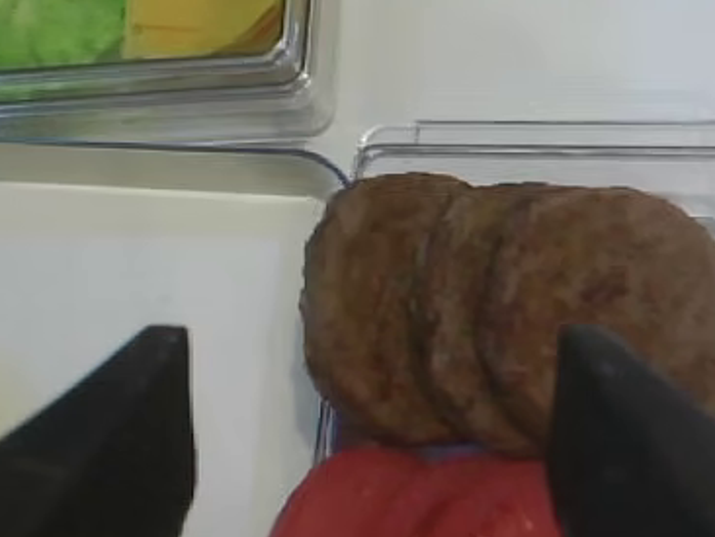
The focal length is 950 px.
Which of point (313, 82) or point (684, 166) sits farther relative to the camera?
point (313, 82)

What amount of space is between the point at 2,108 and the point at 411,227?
183mm

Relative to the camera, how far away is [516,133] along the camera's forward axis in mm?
319

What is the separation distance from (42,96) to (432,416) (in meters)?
0.21

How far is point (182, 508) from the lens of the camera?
12.0cm

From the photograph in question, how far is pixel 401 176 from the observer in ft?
1.04

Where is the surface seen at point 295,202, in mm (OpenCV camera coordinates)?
(-25, -27, 381)

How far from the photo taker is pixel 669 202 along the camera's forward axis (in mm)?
311

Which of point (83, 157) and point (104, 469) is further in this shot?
point (83, 157)

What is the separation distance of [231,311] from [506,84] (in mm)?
141

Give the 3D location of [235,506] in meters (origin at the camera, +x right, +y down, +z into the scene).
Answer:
(-0.044, 0.086, 0.353)

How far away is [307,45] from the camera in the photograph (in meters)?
0.35

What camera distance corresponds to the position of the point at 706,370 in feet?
0.99

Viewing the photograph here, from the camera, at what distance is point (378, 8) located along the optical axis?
0.40 m

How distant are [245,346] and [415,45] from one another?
140 millimetres

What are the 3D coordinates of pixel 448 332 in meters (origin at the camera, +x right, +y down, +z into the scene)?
(0.028, 0.020, 0.297)

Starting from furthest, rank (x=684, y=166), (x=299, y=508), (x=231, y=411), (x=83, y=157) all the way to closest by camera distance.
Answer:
(x=83, y=157) > (x=231, y=411) > (x=684, y=166) > (x=299, y=508)

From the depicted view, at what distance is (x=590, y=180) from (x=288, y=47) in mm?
119

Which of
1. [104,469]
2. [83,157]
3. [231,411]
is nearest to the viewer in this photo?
[104,469]

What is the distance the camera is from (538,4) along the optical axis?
0.38m

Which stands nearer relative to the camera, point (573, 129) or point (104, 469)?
point (104, 469)

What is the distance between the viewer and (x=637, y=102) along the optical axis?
14.06 inches

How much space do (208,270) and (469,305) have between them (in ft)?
0.41
